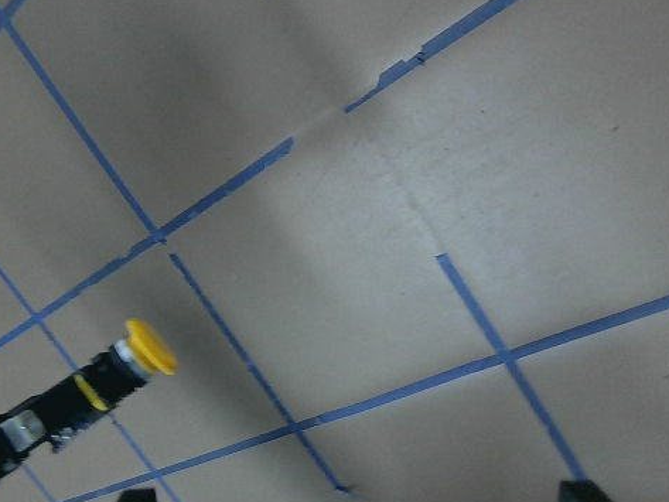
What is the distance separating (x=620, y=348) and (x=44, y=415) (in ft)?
1.369

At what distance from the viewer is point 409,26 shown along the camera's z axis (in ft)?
1.491

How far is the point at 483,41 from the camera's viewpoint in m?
0.441

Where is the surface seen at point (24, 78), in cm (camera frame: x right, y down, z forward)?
(-28.9, -16.1, 60.2)

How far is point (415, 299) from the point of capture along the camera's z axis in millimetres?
546

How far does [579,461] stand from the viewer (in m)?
0.556

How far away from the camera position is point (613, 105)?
429 millimetres

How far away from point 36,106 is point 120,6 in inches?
5.89

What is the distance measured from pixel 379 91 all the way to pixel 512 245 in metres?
0.151

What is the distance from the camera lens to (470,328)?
53.9 cm

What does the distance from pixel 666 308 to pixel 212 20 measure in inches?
15.70

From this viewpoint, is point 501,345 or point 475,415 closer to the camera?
point 501,345

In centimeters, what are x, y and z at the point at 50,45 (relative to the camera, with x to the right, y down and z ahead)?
(-25.3, -18.3, 57.5)

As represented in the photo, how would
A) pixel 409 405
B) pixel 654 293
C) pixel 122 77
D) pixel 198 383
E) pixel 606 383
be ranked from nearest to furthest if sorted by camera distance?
pixel 654 293 → pixel 606 383 → pixel 122 77 → pixel 409 405 → pixel 198 383

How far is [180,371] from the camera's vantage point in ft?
2.280

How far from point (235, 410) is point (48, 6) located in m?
0.427

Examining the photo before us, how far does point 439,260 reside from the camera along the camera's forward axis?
523 mm

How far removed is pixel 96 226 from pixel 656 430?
53.4cm

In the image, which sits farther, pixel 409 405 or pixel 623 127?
pixel 409 405

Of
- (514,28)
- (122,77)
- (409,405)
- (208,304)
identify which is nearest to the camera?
(514,28)

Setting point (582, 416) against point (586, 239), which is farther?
point (582, 416)

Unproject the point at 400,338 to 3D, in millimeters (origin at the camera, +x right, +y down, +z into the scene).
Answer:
(57, 76, 568)

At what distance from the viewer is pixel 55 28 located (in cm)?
56.5
